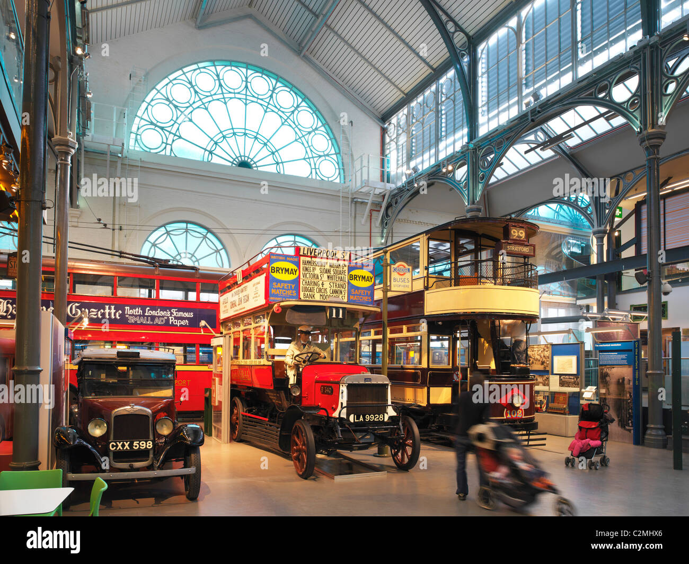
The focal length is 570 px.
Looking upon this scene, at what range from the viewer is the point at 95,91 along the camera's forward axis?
73.6 feet

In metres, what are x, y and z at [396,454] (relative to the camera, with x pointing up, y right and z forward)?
(-2.97, 0.90, 9.73)

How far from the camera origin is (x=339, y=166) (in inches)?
1086

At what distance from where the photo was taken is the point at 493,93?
21.7 meters

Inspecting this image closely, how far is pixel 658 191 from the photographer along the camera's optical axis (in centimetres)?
1279

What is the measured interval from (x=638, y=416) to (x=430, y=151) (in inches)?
604

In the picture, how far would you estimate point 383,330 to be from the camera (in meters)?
10.9

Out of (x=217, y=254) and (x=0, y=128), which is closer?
(x=0, y=128)

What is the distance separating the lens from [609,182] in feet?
73.5

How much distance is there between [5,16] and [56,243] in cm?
580

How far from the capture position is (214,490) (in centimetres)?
805

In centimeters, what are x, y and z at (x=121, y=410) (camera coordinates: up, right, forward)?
(-169, -292, 741)

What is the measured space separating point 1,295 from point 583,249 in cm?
2496

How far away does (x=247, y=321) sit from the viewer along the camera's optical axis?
41.7 ft

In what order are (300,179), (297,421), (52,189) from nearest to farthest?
(297,421) < (52,189) < (300,179)

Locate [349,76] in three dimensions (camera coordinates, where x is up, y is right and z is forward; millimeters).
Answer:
(10024, 220, 27594)

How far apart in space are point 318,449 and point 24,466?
15.7ft

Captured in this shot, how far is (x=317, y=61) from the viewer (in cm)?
2742

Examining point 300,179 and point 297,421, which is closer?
point 297,421

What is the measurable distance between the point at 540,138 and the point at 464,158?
419 centimetres

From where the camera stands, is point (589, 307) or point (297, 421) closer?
point (297, 421)

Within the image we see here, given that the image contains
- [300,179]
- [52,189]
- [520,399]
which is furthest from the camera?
[300,179]

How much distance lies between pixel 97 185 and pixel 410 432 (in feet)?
57.8
